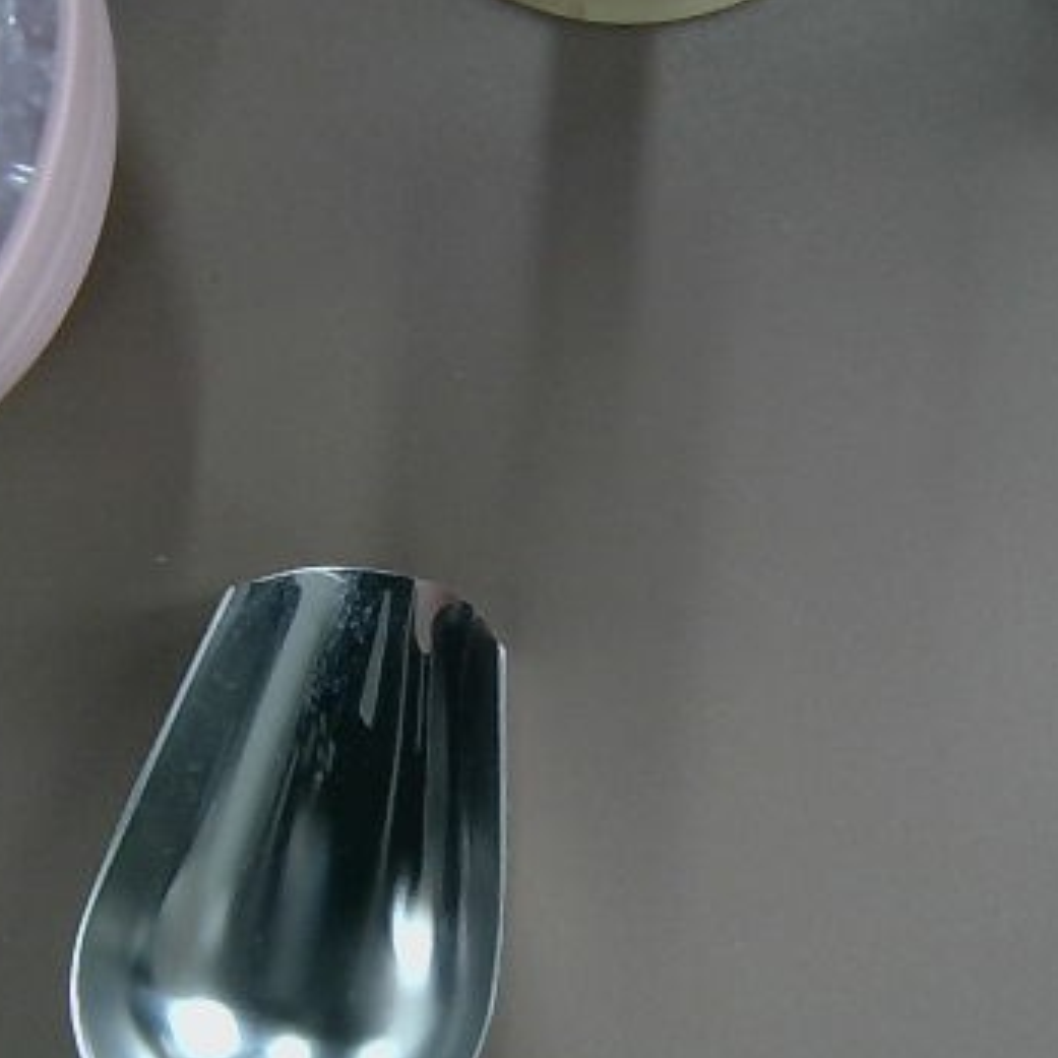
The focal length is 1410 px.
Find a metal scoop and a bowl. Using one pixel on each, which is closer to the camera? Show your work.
Metal scoop: at (288, 952), depth ≈ 33.4 cm
Bowl: at (1, 327), depth ≈ 28.1 cm
Depths: 28.1 < 33.4
Answer: bowl
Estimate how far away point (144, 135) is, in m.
0.361
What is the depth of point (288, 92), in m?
0.359
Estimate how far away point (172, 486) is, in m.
0.364
